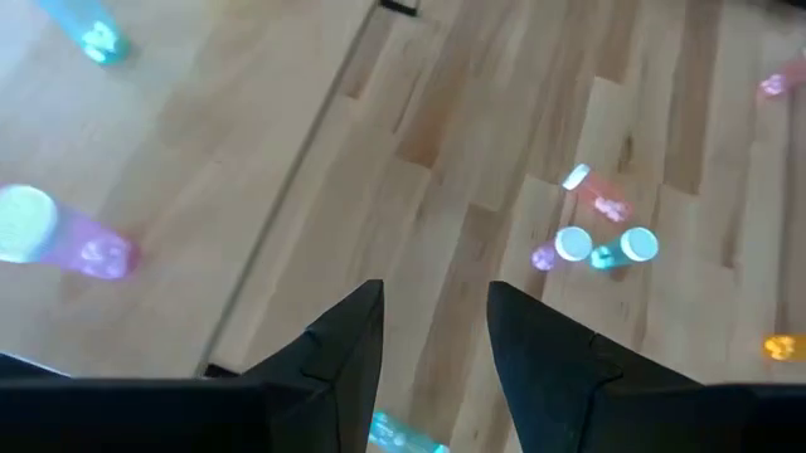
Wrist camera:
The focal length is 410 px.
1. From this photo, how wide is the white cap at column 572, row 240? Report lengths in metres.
0.029 metres wide.
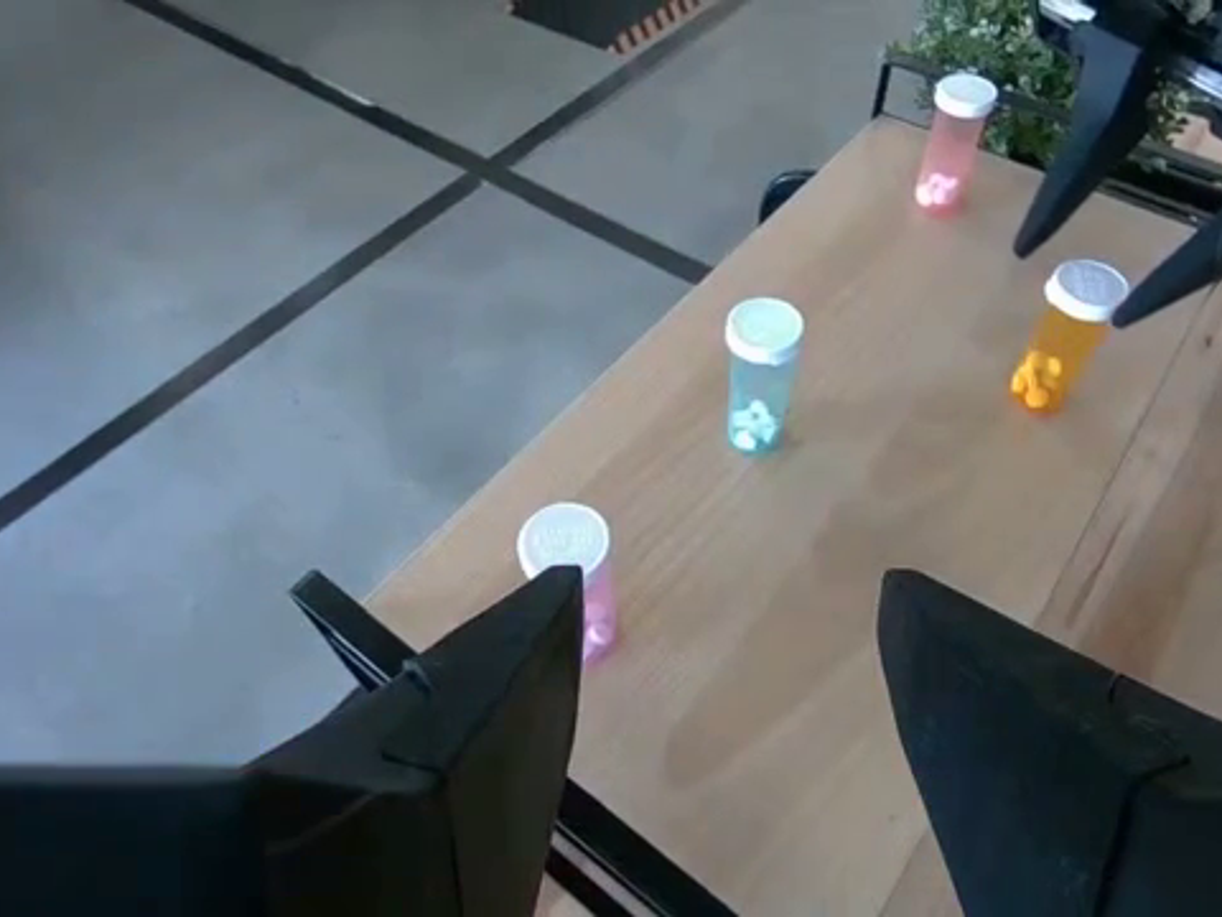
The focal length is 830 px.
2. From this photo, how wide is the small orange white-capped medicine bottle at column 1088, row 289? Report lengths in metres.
0.023 metres wide.
